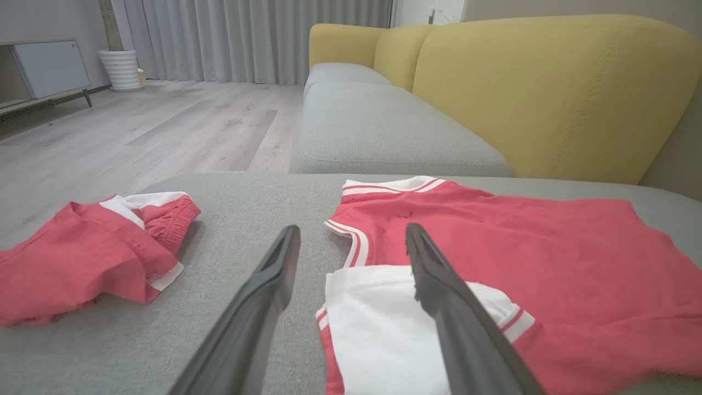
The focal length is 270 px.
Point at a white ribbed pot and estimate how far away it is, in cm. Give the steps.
Pixel: (118, 59)
Edge pixels: (107, 72), (137, 66)
Apparent size = sqrt((137 - 107)^2 + (72 - 66)^2) = 31 px
True size ≈ 27.6 cm
Depth = focal length * true size / apparent size = 270 * 27.6 / 31 = 240.4 cm
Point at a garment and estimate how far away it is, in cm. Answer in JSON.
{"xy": [595, 272], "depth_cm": 26.3}
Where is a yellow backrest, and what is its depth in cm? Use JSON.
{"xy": [569, 86], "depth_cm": 57.4}
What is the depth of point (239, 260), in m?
0.26
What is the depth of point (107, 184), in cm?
108.8
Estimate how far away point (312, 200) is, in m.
0.36
